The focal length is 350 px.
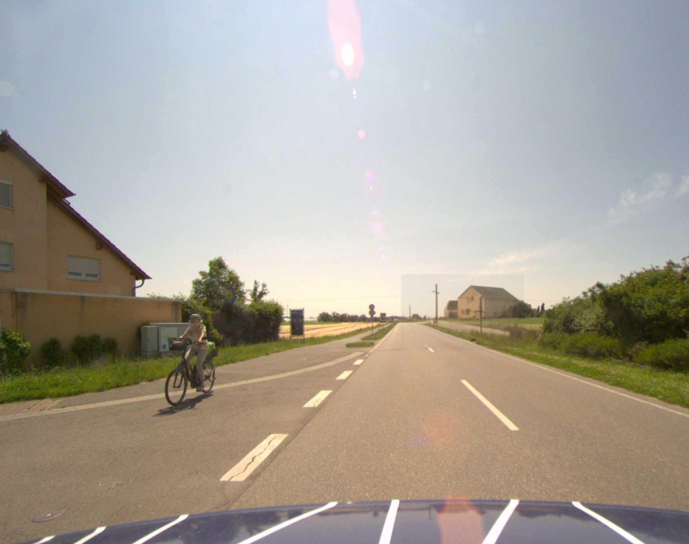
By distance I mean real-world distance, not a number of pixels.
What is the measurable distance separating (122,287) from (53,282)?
3089mm

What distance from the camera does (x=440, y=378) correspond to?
361 inches

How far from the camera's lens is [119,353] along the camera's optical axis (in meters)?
14.7

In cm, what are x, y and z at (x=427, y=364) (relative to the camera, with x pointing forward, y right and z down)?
(1219, 310, 334)

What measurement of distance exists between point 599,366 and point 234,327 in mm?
19239

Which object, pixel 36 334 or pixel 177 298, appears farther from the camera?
pixel 177 298

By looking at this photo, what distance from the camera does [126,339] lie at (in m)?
15.0

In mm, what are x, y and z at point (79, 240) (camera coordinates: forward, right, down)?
(21412, -13625, -1390)

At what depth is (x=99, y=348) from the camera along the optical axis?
13.6 m

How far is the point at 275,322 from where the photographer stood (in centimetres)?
2772

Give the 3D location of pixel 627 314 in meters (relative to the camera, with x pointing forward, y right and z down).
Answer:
(10.28, 9.34, 1.32)

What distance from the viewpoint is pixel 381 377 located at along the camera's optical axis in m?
10.0

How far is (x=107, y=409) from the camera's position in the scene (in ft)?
26.2

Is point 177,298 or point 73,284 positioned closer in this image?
point 177,298

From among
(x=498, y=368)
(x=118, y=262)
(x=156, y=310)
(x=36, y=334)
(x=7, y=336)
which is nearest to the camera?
(x=498, y=368)

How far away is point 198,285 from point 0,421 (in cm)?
1699

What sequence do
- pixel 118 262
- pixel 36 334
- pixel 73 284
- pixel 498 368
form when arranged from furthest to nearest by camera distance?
pixel 118 262, pixel 73 284, pixel 36 334, pixel 498 368

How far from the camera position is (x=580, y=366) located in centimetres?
966

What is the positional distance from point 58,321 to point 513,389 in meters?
14.3

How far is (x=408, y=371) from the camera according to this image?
10799 mm

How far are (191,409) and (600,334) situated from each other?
14370 millimetres

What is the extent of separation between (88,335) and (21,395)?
201 inches

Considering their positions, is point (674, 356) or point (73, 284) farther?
point (73, 284)
